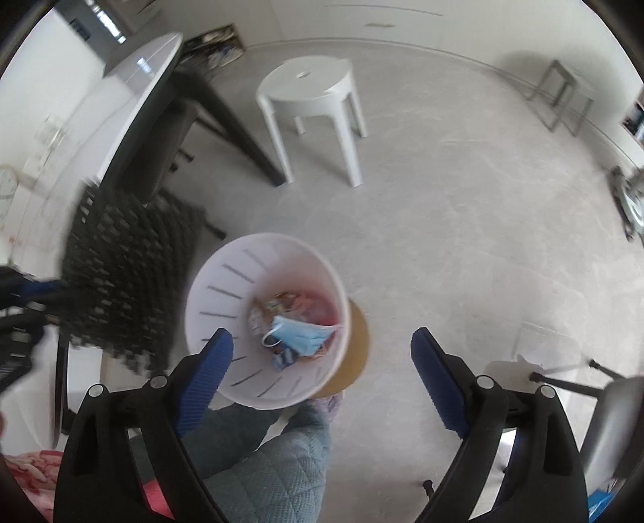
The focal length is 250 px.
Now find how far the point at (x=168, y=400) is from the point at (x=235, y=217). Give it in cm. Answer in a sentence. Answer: The segment joining the point at (x=235, y=217) and the point at (x=168, y=400) has a length of 100.4 centimetres.
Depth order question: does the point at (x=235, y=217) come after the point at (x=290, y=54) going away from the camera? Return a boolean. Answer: False
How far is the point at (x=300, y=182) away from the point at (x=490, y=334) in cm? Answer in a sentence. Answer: Going straight from the point at (x=300, y=182) to the point at (x=490, y=334) covers 92.2 centimetres.
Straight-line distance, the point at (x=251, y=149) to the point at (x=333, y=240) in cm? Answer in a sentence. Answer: The distance from the point at (x=251, y=149) to the point at (x=333, y=240) is 43.2 centimetres.
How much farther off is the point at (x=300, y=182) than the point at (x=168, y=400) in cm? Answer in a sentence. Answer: From the viewpoint, the point at (x=300, y=182) is farther than the point at (x=168, y=400) by approximately 90.5 centimetres.
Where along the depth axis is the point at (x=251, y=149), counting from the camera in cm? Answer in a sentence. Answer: The distance from the camera to the point at (x=251, y=149) is 75.0 centimetres.
